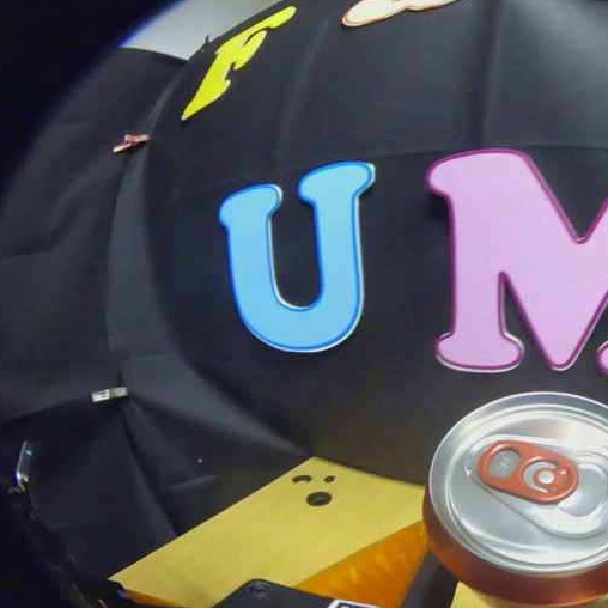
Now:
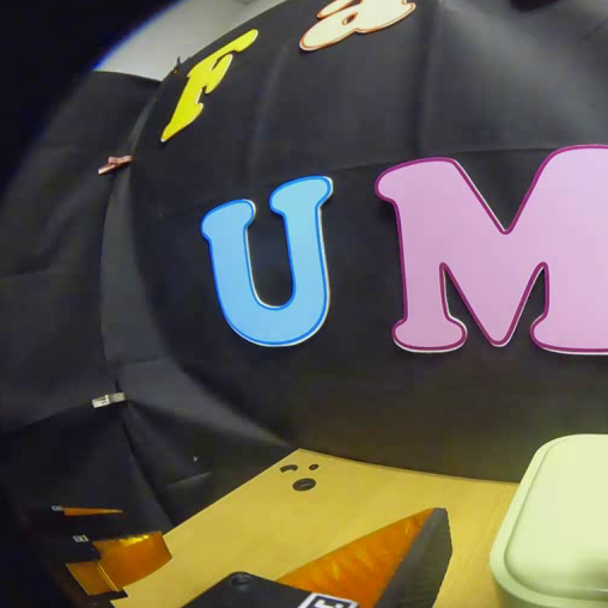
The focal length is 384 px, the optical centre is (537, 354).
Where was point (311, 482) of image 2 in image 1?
[327, 497]
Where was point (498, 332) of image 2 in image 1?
[560, 354]
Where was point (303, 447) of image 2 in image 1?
[318, 455]
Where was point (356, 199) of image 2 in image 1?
[401, 191]
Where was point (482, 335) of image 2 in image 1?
[542, 357]
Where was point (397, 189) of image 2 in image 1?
[454, 182]
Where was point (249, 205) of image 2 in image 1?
[275, 191]
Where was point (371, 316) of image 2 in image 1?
[411, 326]
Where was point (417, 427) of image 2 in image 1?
hidden
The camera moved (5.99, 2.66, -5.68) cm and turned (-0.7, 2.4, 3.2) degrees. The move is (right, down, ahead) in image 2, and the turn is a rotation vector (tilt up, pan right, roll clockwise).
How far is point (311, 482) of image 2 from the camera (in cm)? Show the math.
In image 1: (327, 497)
Lens distortion: too large to triangulate
Depth ≈ 68.4 cm
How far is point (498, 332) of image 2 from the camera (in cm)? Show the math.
In image 1: (560, 354)
Lens distortion: small
Without the rotation = (560, 354) rotated by (0.7, -2.4, -3.2) degrees = (544, 348)
Shift in x = 544 - 498 = 46 px
Pixels from centre = 544 - 537 = 7 px
Depth = (focal length · move right - pixels from centre · move ahead) / shift = (384 · 5.99 - 7 · (-5.68)) / 46 = (2300.16 - (-39.76)) / 46 = 2339.92 / 46 = 50.9 cm
